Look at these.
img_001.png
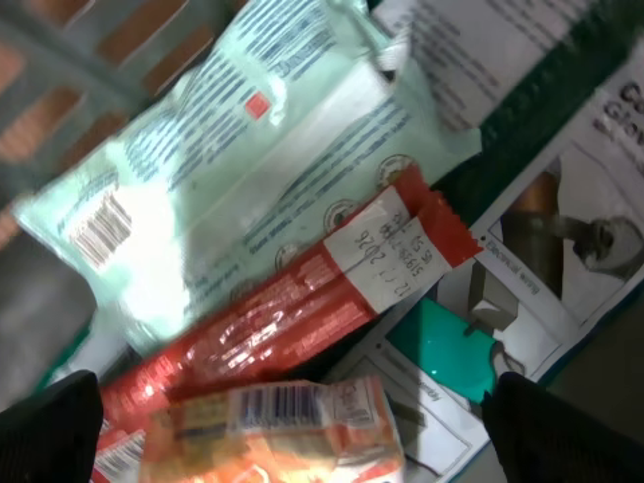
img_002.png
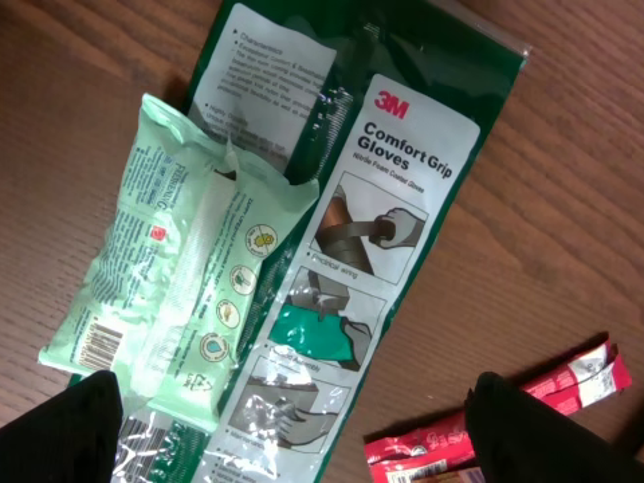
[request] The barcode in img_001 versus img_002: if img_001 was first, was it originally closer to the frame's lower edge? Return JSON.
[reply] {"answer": "no"}
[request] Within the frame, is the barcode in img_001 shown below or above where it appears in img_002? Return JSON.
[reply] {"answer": "above"}
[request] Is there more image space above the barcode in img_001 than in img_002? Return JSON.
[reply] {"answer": "no"}
